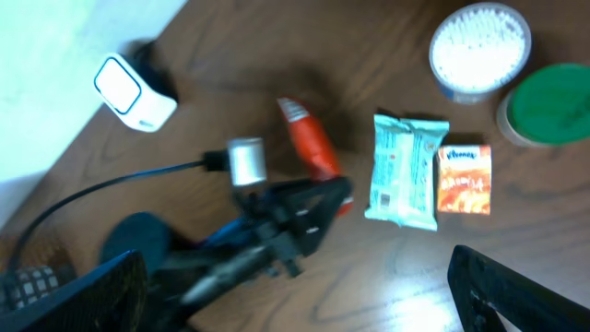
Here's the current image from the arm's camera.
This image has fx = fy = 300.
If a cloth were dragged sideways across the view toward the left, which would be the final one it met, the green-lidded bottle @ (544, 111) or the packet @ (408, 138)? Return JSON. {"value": "the packet"}
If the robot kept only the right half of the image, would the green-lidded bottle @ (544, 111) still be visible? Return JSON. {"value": "yes"}
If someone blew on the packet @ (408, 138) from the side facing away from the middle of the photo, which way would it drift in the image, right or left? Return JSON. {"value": "left"}
